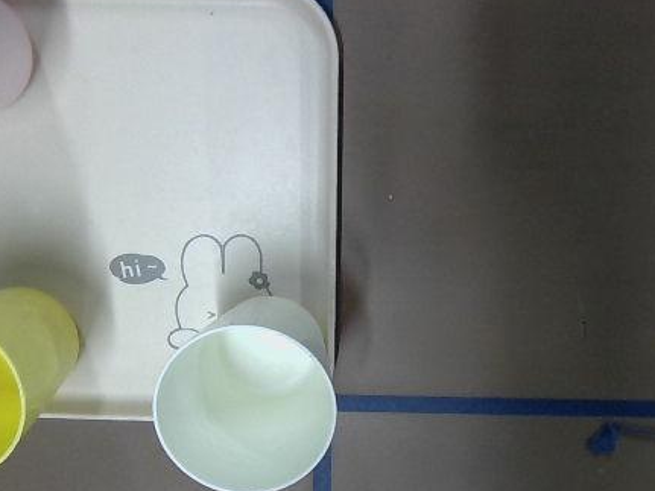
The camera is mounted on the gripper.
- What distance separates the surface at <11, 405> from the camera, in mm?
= 352
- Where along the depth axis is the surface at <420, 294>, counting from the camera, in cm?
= 36.6
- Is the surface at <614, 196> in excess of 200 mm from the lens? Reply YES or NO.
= YES
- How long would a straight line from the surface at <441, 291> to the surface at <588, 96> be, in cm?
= 12.0
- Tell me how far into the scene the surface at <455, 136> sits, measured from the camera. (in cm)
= 34.9
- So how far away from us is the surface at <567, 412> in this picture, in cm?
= 37.3
